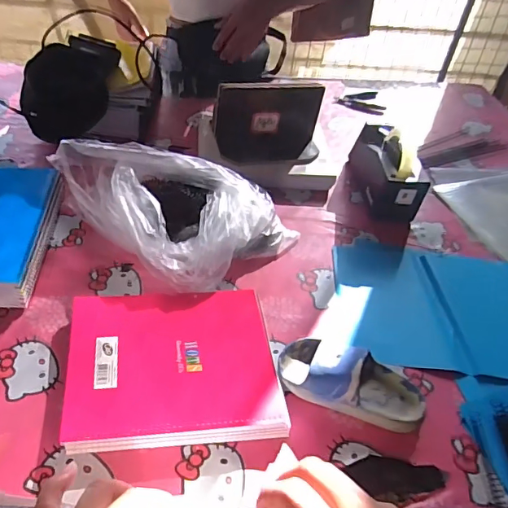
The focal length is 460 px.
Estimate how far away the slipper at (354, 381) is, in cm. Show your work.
Opposite edges: (278, 355), (425, 408)
True size parallel to the image plane ≈ 19.1 cm
Apparent size = √((425 - 278)² + (408 - 355)²) = 156 px
Distance from the camera = focal length · true size / apparent size = 460 · 19.1 / 156 = 56.3 cm
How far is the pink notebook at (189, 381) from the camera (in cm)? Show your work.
Opposite edges: (61, 411), (289, 413)
True size parallel to the image plane ≈ 28.7 cm
Apparent size = √((289 - 61)² + (413 - 411)²) = 228 px
Distance from the camera = focal length · true size / apparent size = 460 · 28.7 / 228 = 57.9 cm
